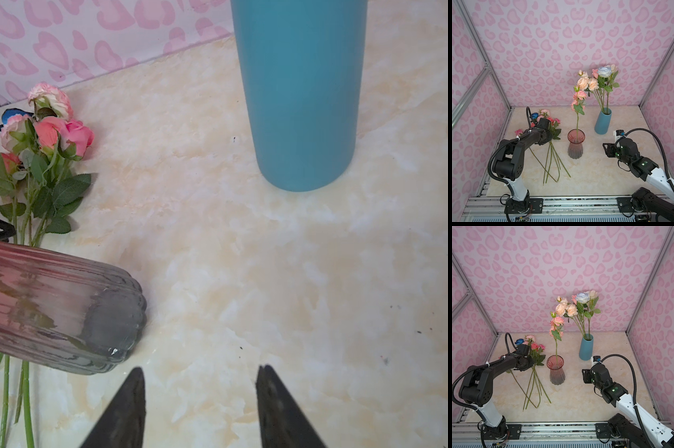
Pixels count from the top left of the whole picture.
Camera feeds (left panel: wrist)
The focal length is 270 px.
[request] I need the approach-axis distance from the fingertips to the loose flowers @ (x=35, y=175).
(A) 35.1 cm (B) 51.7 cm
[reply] A
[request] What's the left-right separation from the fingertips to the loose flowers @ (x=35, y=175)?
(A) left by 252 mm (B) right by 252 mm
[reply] A
